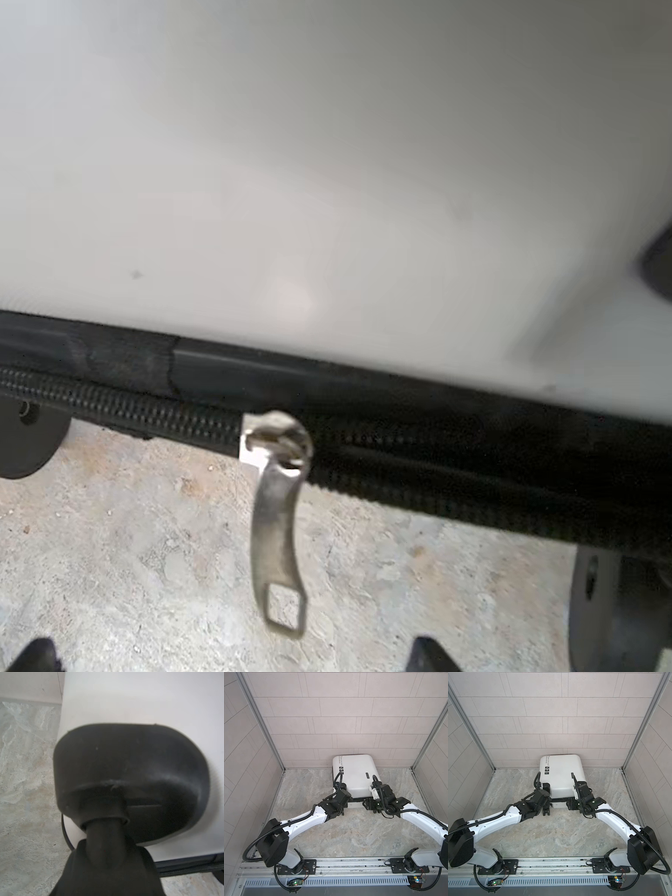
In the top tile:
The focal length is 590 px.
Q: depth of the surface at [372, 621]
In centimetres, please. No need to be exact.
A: 22 centimetres.
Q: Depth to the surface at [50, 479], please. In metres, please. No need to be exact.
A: 0.26 metres.
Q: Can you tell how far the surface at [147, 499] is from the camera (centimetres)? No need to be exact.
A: 25 centimetres.
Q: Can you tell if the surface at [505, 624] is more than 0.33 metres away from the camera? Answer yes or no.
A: No.
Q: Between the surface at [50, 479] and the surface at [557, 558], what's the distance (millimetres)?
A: 212 millimetres.
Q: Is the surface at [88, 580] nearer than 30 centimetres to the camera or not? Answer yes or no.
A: Yes.
